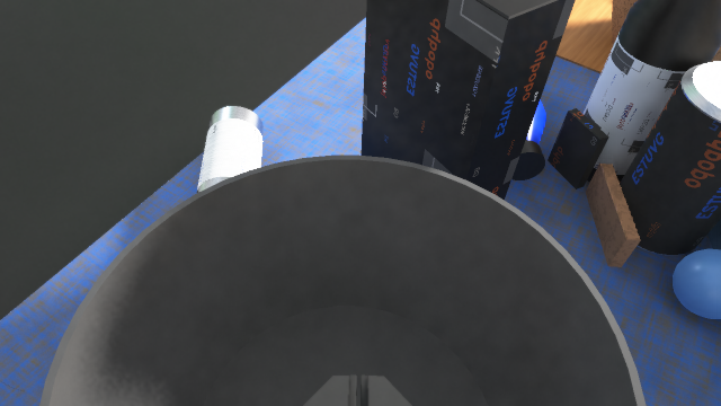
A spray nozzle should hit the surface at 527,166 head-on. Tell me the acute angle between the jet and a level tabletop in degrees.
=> Around 0°.
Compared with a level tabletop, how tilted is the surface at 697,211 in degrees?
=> Around 90°.
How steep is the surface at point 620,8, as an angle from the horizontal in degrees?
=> Around 76°.
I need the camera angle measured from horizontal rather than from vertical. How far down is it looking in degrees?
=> Around 49°.
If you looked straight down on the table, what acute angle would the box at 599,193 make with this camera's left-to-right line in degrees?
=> Around 87°.
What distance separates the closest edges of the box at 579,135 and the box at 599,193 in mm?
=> Around 5 millimeters.
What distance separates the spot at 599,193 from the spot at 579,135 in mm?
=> Around 45 millimeters.
